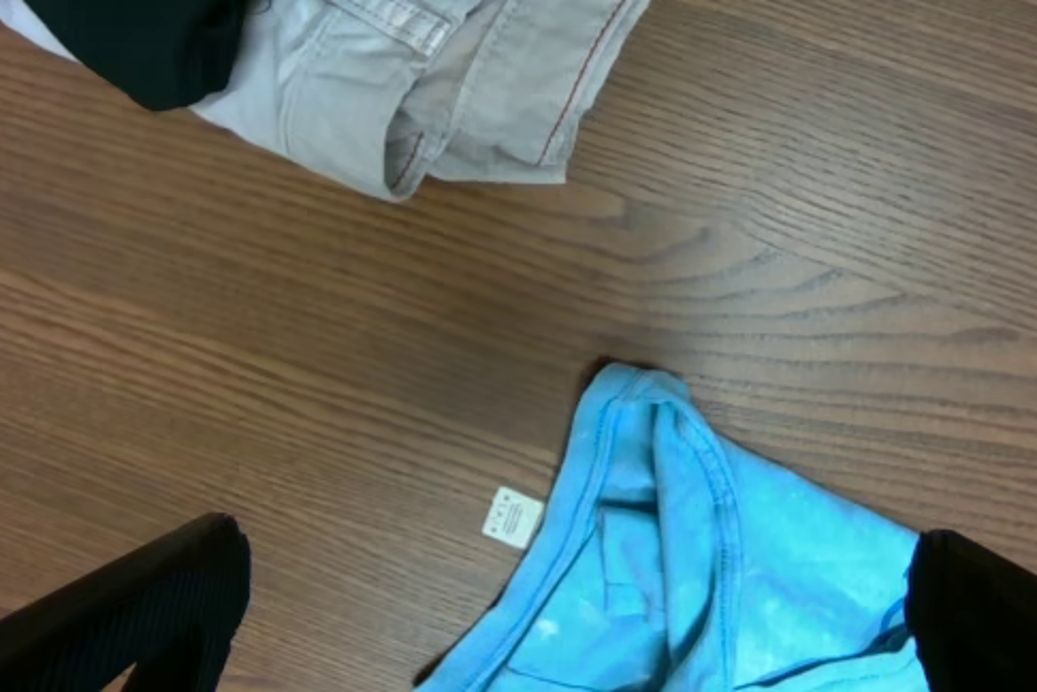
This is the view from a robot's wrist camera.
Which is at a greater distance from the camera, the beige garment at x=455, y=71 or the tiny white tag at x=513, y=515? The tiny white tag
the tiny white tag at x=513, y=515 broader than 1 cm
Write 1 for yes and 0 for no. 1
